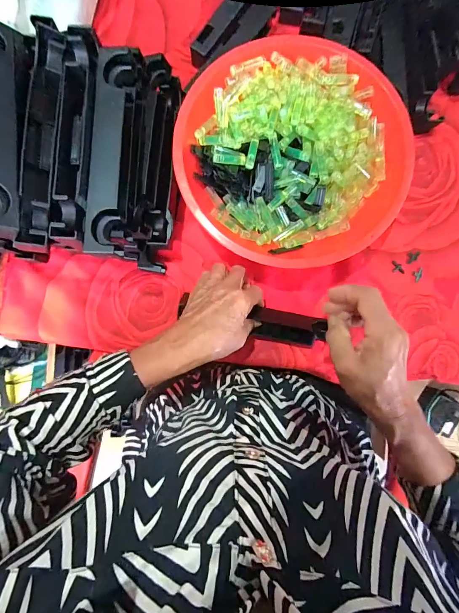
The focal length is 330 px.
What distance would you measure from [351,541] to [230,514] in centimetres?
7.5

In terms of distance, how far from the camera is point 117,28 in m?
0.435

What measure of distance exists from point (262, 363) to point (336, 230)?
0.593ft

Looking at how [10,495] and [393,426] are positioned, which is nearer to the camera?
[10,495]

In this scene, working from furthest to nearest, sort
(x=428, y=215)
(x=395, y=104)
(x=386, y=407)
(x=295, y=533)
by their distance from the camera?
(x=428, y=215) → (x=395, y=104) → (x=386, y=407) → (x=295, y=533)

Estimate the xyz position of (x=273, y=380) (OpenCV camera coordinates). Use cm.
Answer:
(5.9, 9.9, 43.7)

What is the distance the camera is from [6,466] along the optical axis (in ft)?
0.832

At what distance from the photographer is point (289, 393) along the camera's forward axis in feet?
1.363

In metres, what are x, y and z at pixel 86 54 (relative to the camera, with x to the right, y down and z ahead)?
(-0.133, -0.236, 0.306)

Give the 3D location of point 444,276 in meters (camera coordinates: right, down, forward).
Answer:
(0.278, -0.038, 0.424)

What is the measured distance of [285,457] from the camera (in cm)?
27.1

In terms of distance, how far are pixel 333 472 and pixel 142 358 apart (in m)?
0.187

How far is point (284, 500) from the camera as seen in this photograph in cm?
22.0

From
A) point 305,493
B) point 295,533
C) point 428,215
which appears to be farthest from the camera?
point 428,215

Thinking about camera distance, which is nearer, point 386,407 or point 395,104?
point 386,407

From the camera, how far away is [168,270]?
41.0cm

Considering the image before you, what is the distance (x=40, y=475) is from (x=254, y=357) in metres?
0.243

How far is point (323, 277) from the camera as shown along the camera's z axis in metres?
0.411

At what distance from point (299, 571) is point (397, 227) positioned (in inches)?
15.15

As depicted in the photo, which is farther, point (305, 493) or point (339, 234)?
point (339, 234)

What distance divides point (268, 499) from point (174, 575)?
73mm

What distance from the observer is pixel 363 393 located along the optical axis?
0.291 meters

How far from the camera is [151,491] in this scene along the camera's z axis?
21.5 cm
